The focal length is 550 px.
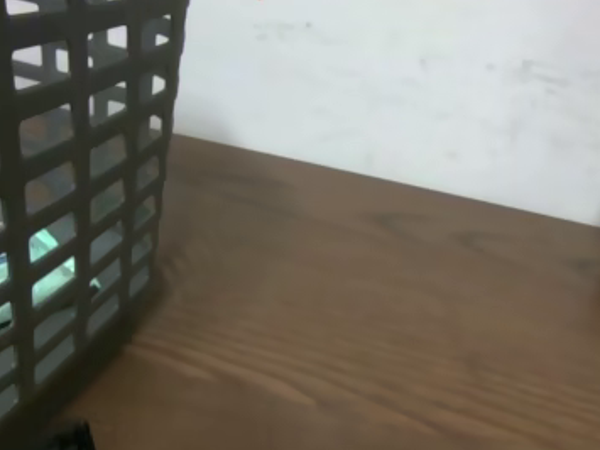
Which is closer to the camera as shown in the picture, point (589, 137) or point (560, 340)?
point (560, 340)

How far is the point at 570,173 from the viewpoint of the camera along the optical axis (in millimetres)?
553

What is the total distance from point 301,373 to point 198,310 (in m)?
0.089

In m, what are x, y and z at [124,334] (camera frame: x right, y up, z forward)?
(-0.107, -0.067, 0.344)

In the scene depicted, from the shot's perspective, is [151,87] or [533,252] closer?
[151,87]

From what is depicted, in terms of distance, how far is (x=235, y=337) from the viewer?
36.2cm

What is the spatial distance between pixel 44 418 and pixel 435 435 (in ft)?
0.681

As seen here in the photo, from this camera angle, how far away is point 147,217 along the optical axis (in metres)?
0.304

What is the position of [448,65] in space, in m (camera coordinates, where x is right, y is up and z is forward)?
(0.146, 0.156, 0.535)

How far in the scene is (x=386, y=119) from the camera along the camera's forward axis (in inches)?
22.59

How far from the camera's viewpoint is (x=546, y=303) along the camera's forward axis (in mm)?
434

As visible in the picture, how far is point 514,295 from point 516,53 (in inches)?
9.32

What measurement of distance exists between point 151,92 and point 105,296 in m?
0.104

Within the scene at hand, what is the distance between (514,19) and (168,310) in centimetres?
40.1

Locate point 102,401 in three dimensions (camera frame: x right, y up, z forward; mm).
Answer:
(-107, -97, 306)

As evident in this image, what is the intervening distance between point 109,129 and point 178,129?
0.416 m

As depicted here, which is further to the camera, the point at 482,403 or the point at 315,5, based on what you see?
the point at 315,5

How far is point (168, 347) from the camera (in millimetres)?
348

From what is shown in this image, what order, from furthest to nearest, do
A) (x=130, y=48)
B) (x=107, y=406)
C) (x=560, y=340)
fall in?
(x=560, y=340) > (x=107, y=406) > (x=130, y=48)

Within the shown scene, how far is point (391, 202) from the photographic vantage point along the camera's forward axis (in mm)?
563

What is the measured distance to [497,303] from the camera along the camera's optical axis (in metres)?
0.426

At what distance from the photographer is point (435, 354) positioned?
1.201 ft

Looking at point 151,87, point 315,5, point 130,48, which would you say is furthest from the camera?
point 315,5
